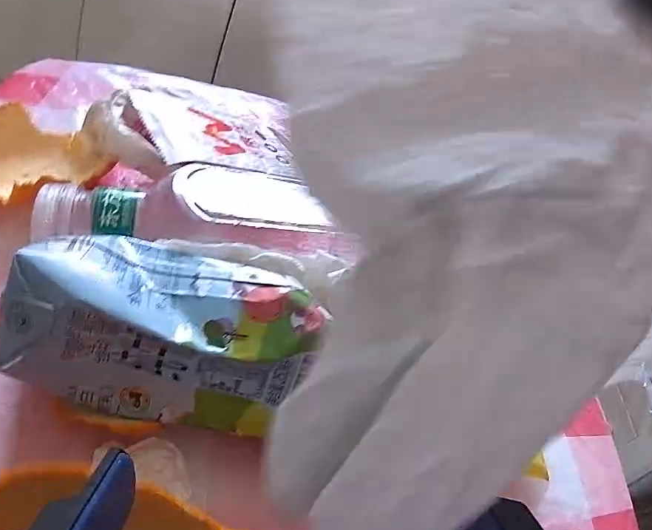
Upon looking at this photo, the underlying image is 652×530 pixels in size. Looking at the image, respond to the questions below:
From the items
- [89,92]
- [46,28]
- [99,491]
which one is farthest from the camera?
[46,28]

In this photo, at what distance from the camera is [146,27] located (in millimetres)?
926

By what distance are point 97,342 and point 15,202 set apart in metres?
0.130

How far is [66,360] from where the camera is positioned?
4.98 inches

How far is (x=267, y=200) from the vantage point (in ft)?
0.667

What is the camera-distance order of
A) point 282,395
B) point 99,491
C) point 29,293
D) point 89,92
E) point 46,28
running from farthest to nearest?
point 46,28, point 89,92, point 282,395, point 29,293, point 99,491

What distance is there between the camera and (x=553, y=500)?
0.207 metres

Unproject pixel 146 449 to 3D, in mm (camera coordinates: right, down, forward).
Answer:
(-66, 67, 149)

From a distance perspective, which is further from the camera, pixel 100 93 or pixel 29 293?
pixel 100 93

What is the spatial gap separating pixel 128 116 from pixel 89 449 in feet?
0.574

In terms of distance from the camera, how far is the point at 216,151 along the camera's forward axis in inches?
9.94

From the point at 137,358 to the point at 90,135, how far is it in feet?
0.497

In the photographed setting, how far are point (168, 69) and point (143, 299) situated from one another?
105.6 cm

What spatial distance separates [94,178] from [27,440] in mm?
155

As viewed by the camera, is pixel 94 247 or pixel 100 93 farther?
pixel 100 93

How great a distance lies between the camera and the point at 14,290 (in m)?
0.114

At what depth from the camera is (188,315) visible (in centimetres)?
14.7

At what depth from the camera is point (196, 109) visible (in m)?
0.274

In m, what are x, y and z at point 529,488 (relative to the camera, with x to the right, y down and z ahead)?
(0.114, 0.116, 0.208)

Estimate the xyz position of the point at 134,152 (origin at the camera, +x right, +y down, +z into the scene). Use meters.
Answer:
(-0.098, -0.062, 0.220)

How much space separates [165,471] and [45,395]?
60 millimetres

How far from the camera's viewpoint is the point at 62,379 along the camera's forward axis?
12.8cm

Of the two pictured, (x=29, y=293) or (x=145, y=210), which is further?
(x=145, y=210)
